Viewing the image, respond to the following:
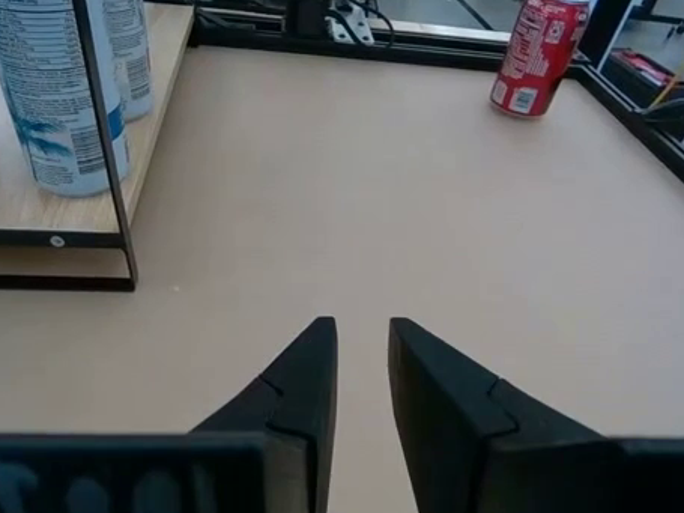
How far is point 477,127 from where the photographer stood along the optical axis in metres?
0.522

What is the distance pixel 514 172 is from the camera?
462mm

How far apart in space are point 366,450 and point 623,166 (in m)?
0.422

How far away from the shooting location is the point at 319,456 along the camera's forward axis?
6.8 centimetres

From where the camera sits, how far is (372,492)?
8.72 inches

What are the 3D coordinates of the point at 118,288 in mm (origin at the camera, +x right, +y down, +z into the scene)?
(-134, 19, 286)

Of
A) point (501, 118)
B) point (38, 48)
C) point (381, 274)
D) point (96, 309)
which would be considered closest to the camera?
point (38, 48)

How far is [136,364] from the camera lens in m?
0.252

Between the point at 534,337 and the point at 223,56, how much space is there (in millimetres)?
467

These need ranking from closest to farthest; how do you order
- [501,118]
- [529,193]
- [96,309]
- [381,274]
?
[96,309] → [381,274] → [529,193] → [501,118]

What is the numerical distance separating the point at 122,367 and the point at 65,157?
0.117m

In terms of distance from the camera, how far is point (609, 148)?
20.79 inches

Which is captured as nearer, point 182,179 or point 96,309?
point 96,309

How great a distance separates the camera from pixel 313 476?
0.061m

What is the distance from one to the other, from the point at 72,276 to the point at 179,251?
66 mm

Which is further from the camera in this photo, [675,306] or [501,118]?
[501,118]

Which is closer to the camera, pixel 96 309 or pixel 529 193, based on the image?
pixel 96 309

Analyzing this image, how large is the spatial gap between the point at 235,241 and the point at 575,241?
264 mm

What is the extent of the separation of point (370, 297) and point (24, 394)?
197 mm

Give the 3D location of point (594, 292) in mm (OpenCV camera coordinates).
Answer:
(177, 25, 352)

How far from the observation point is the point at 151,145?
33.6cm

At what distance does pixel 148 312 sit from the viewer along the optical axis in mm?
278

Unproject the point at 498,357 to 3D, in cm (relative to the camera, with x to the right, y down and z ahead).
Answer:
(9.2, 5.9, 29.3)
